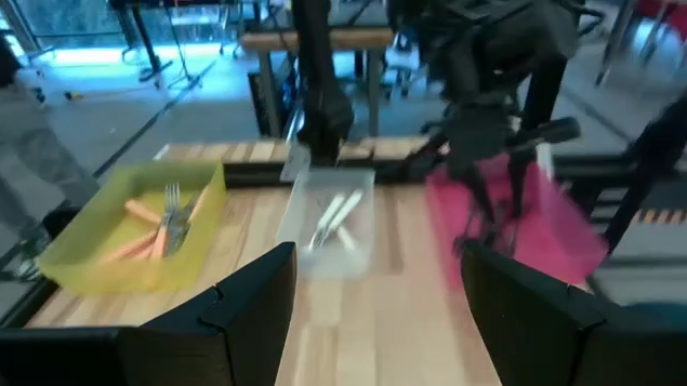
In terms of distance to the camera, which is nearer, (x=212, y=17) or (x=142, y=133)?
(x=142, y=133)

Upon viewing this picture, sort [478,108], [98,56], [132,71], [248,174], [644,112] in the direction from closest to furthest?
[478,108], [248,174], [644,112], [132,71], [98,56]

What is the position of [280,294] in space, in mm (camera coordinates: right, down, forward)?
(-16, 26, 88)

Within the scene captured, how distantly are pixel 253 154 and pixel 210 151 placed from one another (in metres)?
0.10

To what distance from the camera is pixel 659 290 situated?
1456mm

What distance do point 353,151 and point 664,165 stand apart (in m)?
0.56

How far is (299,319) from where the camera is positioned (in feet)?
1.42

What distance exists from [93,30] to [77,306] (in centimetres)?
501.9

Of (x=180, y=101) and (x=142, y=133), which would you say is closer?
(x=142, y=133)

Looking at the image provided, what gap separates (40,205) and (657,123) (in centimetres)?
281.0

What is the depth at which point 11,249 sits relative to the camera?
1.80m

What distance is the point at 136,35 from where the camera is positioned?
13.557 ft

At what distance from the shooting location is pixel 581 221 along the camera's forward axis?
45.2 cm

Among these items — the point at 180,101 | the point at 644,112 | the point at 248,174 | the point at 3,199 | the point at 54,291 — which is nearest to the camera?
the point at 54,291

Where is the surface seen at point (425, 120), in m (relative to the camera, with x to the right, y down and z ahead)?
(0.634, -0.558, 2.702)

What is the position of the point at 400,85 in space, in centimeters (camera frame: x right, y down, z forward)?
(54.2, -101.2, 331.8)

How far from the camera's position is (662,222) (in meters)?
1.78

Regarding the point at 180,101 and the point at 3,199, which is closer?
the point at 3,199

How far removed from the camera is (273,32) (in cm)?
183.3

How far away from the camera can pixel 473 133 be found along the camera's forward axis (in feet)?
1.13

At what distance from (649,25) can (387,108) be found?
106.99 inches

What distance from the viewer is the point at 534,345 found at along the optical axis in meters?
0.07

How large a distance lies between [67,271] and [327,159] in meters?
0.40
